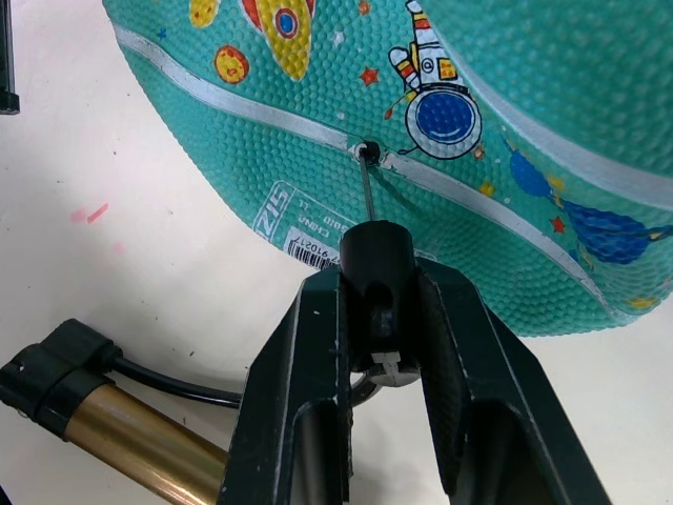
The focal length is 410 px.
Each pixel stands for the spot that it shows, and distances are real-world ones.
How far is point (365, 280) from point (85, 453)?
0.720 feet

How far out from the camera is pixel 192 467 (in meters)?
0.184

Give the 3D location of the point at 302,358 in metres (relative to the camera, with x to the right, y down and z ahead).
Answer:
(-0.006, 0.018, 0.067)

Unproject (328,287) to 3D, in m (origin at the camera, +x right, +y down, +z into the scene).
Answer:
(-0.002, 0.008, 0.085)

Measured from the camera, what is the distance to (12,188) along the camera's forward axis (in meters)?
0.228

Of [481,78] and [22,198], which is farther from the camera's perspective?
[22,198]

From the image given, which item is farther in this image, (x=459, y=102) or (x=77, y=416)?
(x=77, y=416)

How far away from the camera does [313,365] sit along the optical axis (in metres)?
0.065

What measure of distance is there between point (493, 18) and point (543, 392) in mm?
59

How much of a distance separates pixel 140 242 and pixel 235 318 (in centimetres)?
6.5

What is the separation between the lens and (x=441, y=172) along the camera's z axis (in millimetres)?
115

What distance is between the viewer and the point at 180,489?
18.1 cm

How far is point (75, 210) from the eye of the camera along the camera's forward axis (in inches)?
8.74

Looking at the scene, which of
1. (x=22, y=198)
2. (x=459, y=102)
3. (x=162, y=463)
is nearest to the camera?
(x=459, y=102)

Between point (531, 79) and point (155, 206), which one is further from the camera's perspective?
point (155, 206)

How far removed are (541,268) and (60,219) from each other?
0.236 metres

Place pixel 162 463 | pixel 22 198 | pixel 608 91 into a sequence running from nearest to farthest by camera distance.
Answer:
pixel 608 91 → pixel 162 463 → pixel 22 198

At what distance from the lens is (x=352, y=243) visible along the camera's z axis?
0.096 meters

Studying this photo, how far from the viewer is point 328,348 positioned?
0.068 metres

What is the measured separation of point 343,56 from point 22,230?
215 millimetres

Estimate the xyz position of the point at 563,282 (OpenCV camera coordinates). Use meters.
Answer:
(0.058, 0.009, 0.107)

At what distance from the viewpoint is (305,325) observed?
7.3 cm

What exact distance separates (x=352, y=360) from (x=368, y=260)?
0.86 inches
